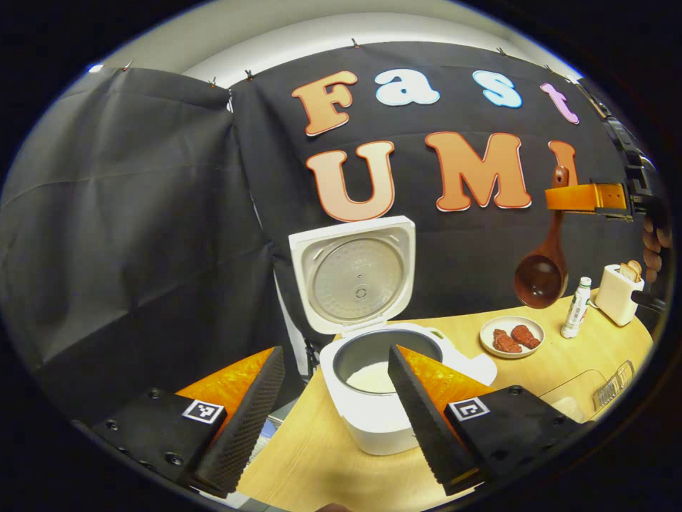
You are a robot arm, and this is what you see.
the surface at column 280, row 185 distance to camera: 89.5 centimetres
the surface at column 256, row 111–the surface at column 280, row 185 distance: 46.9 centimetres
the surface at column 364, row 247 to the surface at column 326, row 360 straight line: 25.4 centimetres
